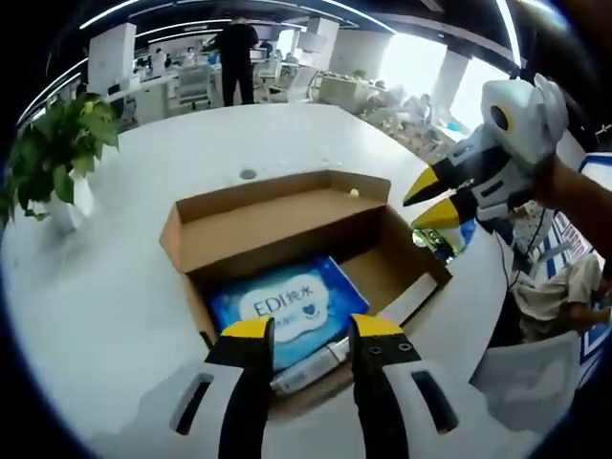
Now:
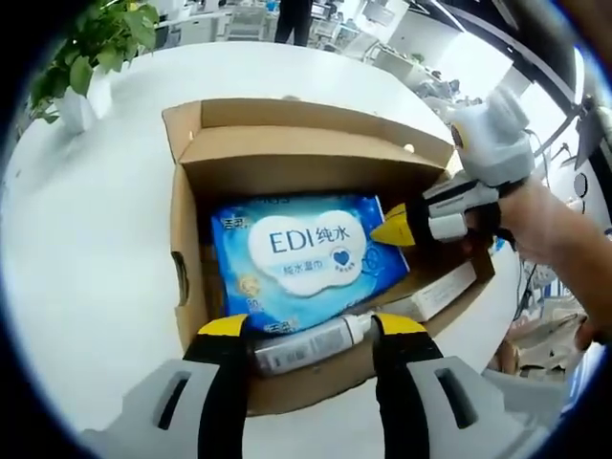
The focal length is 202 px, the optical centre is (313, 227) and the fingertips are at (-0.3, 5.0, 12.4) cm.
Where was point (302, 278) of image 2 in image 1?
[282, 329]
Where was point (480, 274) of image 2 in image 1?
[440, 281]
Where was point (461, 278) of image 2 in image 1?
[420, 290]
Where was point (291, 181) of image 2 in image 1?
[263, 260]
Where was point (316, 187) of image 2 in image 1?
[282, 260]
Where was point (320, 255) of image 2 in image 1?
[293, 311]
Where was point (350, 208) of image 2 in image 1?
[310, 270]
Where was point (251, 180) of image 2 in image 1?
[233, 268]
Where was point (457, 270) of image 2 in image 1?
[415, 285]
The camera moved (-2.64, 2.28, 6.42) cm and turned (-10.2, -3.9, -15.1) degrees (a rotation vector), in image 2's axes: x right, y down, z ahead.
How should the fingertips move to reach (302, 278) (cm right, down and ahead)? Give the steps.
Match in image 1: (282, 329)
Lens distortion: too large to triangulate
Depth by eye ≈ 15.5 cm
Right of the camera = (x - centre x) * depth / focal length = (302 - 313) * 15.5 / 202 = -0.8 cm
Down from the camera = (y - centre y) * depth / focal length = (278 - 227) * 15.5 / 202 = 3.9 cm
Offset = (right, down, depth) - fingertips = (-0.8, 3.9, 15.5) - (-0.3, 5.0, 12.4) = (-0.5, -1.1, 3.1) cm
Is that point where the fingertips would close? no
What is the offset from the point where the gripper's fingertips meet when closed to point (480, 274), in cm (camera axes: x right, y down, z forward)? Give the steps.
Match in image 1: (440, 281)
Lens distortion: too large to triangulate
Depth by eye ≈ 17.8 cm
Right of the camera ≈ 20.3 cm
Down from the camera ≈ 5.8 cm
Offset = (right, down, depth) - fingertips = (20.3, 5.8, 17.8) - (-0.3, 5.0, 12.4) = (20.6, 0.8, 5.4) cm
Is that point where the fingertips would close? no
